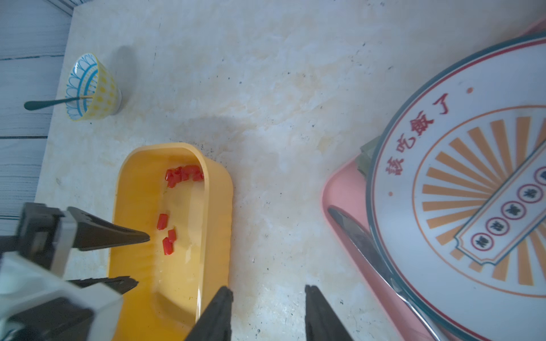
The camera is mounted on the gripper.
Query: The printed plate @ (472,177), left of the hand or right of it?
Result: Confirmed: right.
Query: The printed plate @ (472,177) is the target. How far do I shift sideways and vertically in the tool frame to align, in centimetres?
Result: It's 15.8 centimetres to the right and 2.4 centimetres up.
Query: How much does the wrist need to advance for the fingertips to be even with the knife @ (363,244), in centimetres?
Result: The knife @ (363,244) is 7.9 centimetres ahead.
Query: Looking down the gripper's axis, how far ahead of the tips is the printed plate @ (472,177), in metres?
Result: Estimated 0.073 metres.
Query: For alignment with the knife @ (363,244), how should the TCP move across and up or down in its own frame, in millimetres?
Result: To line the gripper up with the knife @ (363,244) in its own frame, it should move 90 millimetres to the right and 47 millimetres down.
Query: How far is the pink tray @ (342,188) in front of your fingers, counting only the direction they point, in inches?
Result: Roughly 4.4 inches.
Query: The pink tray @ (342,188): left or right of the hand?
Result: Going by the photo, right.
